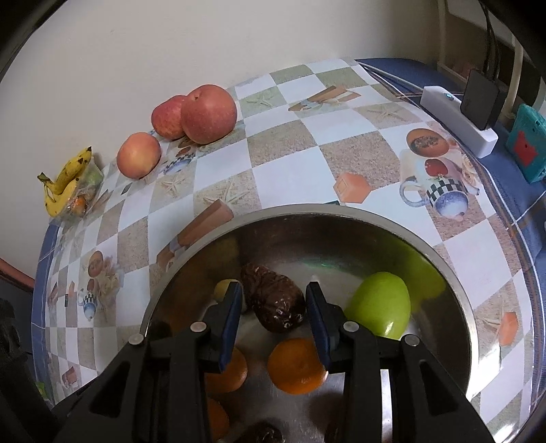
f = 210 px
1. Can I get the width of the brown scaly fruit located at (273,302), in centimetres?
2.9
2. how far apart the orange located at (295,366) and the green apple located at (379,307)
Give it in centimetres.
5.3
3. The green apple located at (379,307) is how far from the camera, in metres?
0.091
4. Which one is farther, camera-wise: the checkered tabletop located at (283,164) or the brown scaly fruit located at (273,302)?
checkered tabletop
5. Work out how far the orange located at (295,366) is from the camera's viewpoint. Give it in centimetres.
9.4
